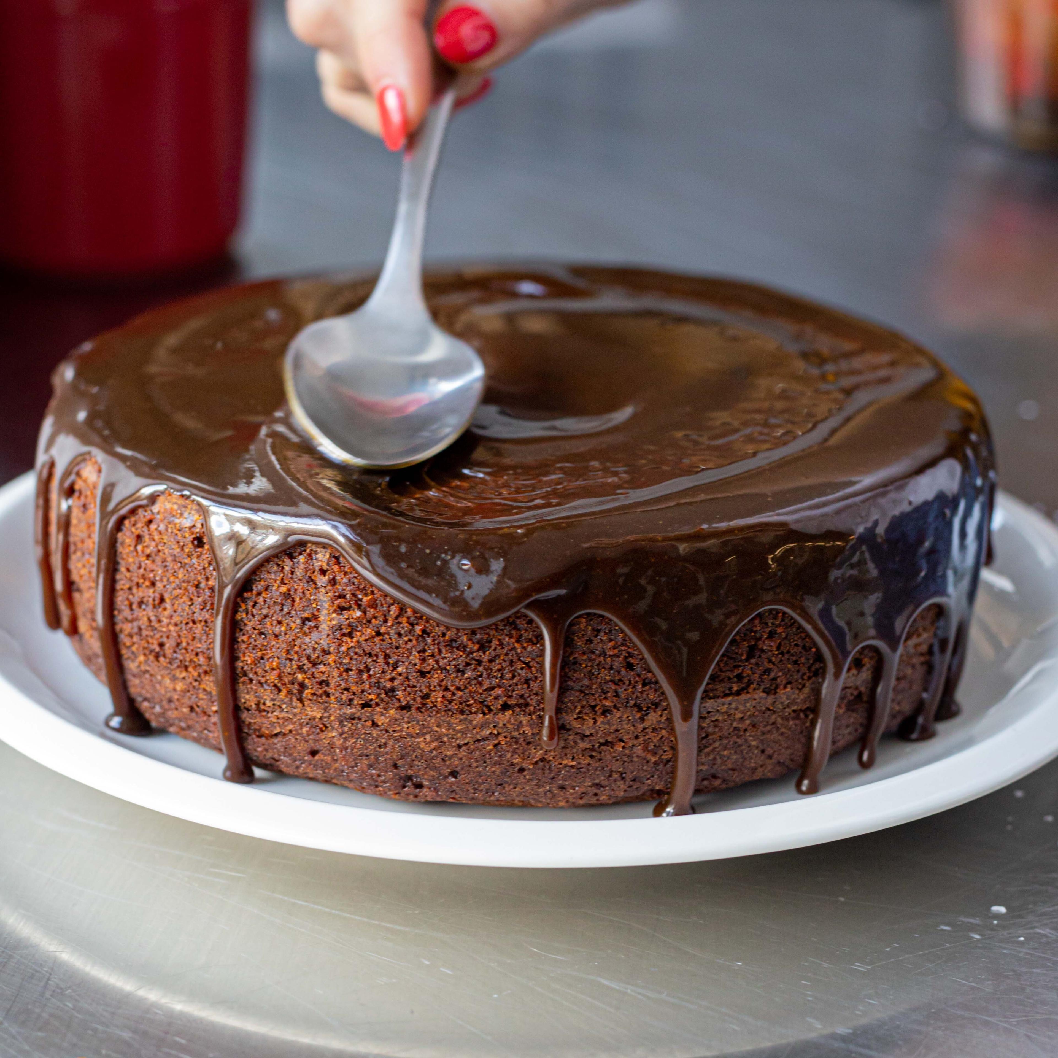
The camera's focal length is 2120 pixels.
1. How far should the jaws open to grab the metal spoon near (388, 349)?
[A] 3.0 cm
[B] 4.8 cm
B
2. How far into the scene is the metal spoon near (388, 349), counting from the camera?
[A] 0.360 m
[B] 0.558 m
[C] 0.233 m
B
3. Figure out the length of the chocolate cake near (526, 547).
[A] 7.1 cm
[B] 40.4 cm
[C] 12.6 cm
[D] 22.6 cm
D
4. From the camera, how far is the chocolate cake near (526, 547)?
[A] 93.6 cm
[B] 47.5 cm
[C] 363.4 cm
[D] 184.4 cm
B
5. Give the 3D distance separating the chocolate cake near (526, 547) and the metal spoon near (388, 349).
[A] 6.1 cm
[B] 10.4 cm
B
